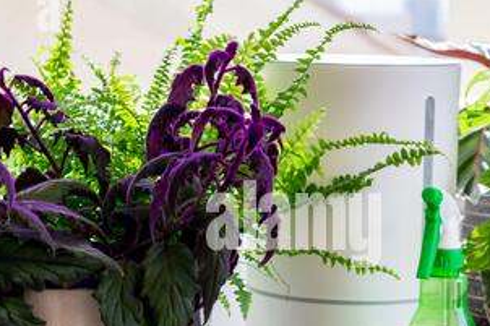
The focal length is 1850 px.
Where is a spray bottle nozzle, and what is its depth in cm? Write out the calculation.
Pixel: (440, 237)
Edge pixels: (440, 190), (442, 276)
Size in pixels = sqrt((442 - 440)^2 + (276 - 190)^2) = 86 px
Real size: about 7.2 cm
Depth = focal length * real size / size in pixels = 1850 * 7.2 / 86 = 154.9 cm
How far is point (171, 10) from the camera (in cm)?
179.4
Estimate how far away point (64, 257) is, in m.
1.327
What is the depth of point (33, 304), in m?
1.359
